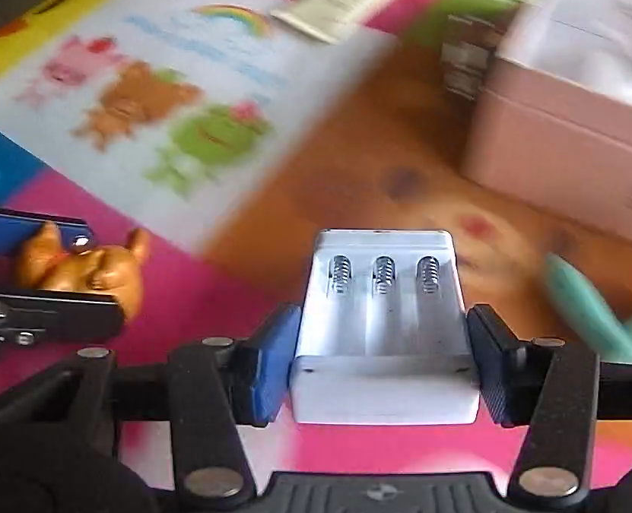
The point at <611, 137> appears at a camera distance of 20 cm.
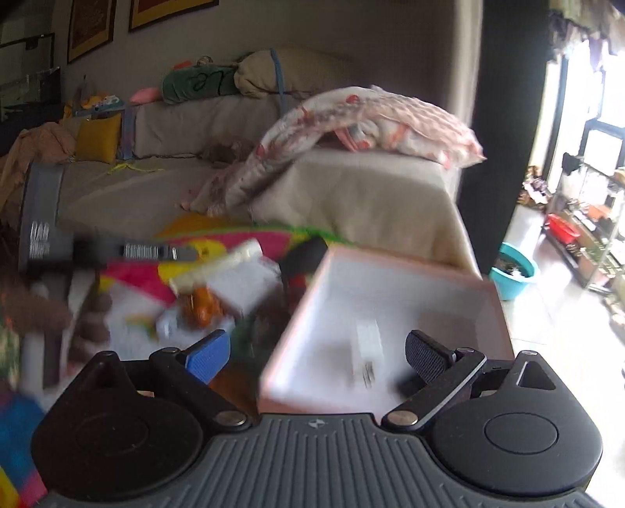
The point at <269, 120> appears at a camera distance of 100 cm.
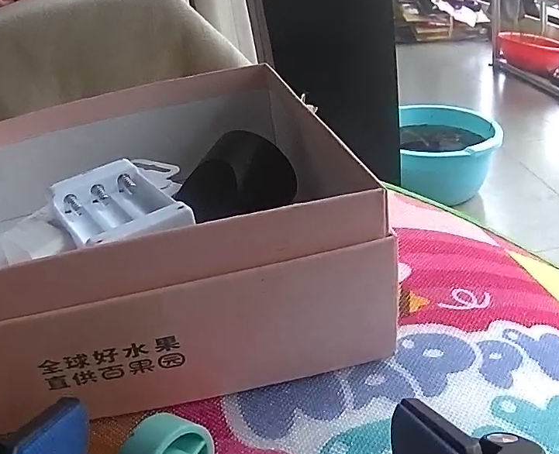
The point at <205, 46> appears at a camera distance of 46 cm.
